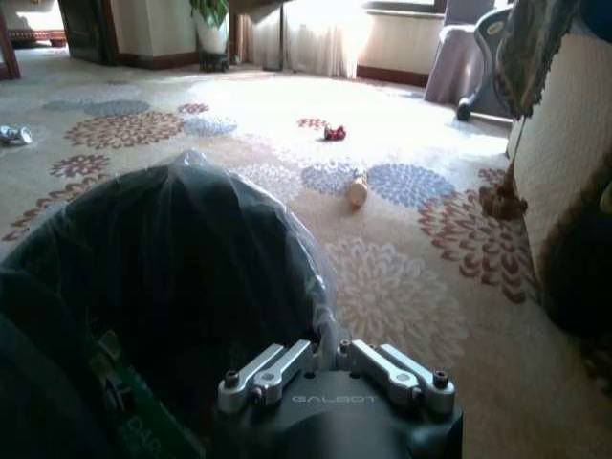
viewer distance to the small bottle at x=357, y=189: 1.1 m
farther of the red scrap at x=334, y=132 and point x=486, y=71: Point x=486, y=71
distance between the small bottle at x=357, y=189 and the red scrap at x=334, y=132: 0.6 m
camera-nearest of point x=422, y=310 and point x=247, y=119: Point x=422, y=310
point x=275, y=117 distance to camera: 1.9 m
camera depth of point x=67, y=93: 2.2 m
